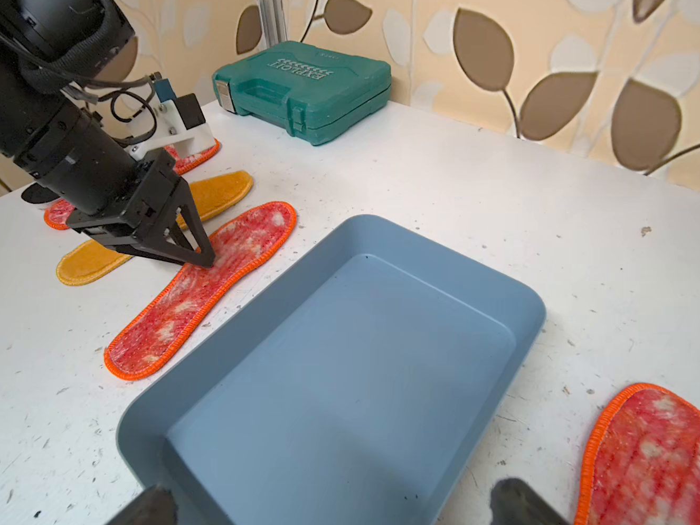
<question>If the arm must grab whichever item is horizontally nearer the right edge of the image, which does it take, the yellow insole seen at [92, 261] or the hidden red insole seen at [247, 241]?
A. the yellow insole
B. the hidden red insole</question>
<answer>B. the hidden red insole</answer>
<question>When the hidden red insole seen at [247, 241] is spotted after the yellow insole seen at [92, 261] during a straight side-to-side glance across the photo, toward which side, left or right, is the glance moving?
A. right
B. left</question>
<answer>A. right</answer>
